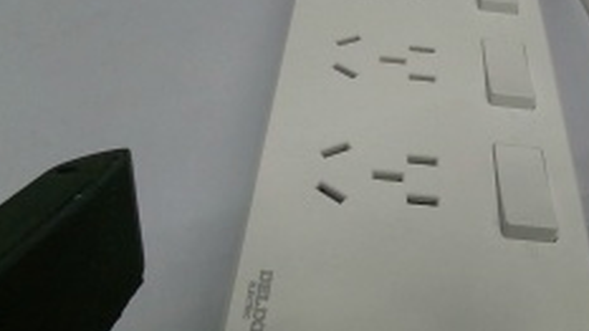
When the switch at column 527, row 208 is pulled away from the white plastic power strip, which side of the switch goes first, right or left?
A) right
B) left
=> A)
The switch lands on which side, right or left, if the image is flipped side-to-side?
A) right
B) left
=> B)
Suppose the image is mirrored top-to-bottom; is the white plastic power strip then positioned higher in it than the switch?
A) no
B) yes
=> B)
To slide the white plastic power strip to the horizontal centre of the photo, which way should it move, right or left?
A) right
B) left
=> B)
